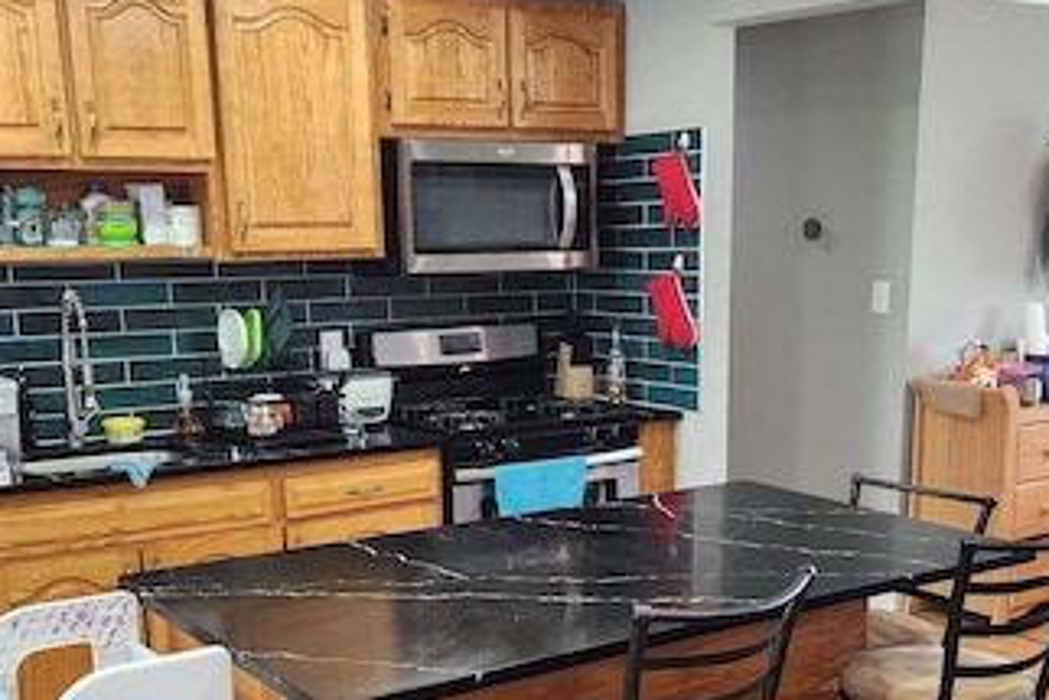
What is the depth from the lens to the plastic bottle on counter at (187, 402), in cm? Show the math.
Edge pixels: (178, 374), (192, 438)
Physical size across the line of sight ≈ 20.9 cm
Size in the image = √((192 - 178)² + (438 - 374)²) = 66 px
Focal length ≈ 1340 px
Distance = focal length · physical size / size in the image = 1340 · 20.9 / 66 = 424.3 cm
